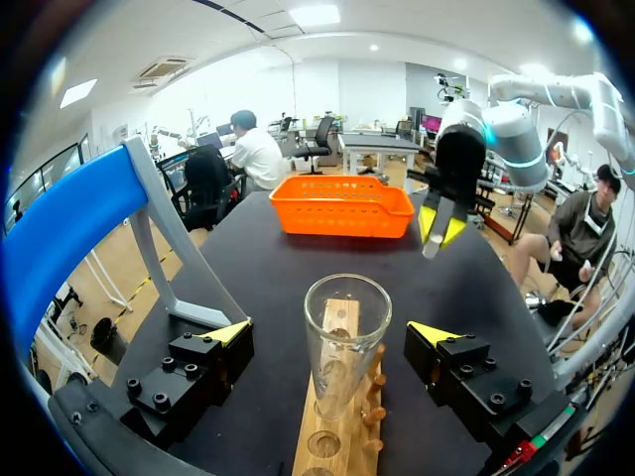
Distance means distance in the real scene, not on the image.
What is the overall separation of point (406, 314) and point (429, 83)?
565.7 centimetres

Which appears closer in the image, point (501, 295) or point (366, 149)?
point (501, 295)

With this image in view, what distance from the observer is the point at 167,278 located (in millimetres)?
1422

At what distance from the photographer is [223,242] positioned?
443mm

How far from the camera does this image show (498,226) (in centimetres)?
177.9

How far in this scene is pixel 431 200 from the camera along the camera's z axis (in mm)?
253

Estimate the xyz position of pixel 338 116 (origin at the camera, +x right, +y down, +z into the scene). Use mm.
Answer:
(228, -2667, 3669)

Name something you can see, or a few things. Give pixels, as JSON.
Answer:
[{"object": "clear glass test tube", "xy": [345, 336]}]

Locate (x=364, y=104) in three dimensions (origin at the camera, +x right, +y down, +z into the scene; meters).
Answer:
(0.859, -3.332, 4.014)

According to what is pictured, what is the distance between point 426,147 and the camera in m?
3.905

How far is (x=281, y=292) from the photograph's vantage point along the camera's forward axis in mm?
326

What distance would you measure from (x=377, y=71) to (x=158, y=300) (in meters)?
5.452

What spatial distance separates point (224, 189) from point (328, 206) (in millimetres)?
1048

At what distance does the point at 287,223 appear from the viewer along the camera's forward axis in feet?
1.438

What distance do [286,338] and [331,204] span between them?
0.817 feet

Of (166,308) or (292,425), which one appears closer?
(292,425)

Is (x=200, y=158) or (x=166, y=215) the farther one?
(x=200, y=158)

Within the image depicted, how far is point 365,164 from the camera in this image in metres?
3.563
